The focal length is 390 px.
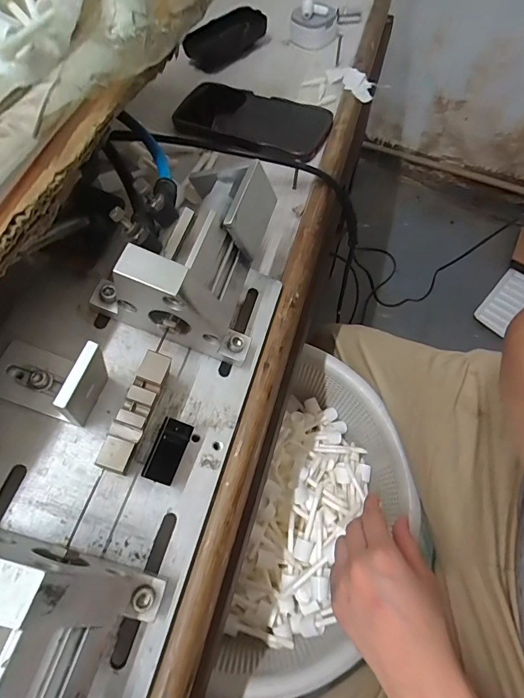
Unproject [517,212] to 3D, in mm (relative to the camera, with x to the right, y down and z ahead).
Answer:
(845, -451, 1267)

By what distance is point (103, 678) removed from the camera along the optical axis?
203 millimetres

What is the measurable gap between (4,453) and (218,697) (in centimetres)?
29.6

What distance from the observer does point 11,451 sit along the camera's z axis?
0.23 metres

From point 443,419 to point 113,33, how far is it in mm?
421

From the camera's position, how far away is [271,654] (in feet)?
1.30

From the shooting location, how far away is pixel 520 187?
1.23m

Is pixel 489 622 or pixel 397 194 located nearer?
pixel 489 622

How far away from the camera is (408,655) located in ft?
0.83

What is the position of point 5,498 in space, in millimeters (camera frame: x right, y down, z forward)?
(-142, 83, 217)

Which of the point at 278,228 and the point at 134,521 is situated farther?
the point at 278,228

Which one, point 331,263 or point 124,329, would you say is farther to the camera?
point 331,263

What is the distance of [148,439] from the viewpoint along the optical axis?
247mm

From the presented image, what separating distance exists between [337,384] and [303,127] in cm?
31.1

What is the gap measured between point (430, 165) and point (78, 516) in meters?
1.52

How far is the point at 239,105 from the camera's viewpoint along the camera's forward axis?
0.46m

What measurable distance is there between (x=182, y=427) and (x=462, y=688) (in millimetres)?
237

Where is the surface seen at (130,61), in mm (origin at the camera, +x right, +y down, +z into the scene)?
(-76, -166, 222)

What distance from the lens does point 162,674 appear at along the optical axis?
8.44 inches

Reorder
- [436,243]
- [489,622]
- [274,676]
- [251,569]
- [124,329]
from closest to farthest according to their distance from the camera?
[124,329] < [489,622] < [274,676] < [251,569] < [436,243]

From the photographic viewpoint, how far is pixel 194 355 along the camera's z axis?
0.28 meters

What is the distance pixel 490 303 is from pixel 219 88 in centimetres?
102.4

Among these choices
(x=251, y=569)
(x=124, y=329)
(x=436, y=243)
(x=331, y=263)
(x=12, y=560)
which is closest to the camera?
(x=12, y=560)
